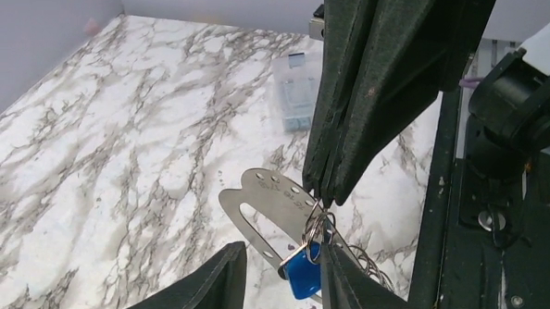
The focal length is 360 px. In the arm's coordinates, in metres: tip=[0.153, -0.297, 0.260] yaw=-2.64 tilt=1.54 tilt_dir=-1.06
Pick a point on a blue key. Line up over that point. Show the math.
Blue key: pixel (302, 263)
Spot straight below the gripper: (287, 274)
Offset right in the picture ≈ 0.007 m
Offset up in the picture ≈ 0.004 m
Picture right, in the arm's axes = (cos(yaw), sin(yaw)) = (cos(-2.64), sin(-2.64)) = (-0.877, -0.481)
Picture up, in the arm's axes = (-sin(yaw), cos(yaw)) = (0.481, -0.877)
Move = offset right × picture right + offset up × picture up = 0.007 × (-0.877, -0.481) + 0.004 × (0.481, -0.877) = (-0.004, -0.007) m
Target = tip + move = (0.153, -0.297) + (-0.004, -0.007) = (0.149, -0.304) m
Length of the move = √((-0.004)² + (-0.007)²) = 0.008 m
Lined up to begin with (within 0.02 m)? 0.008 < 0.02, so yes
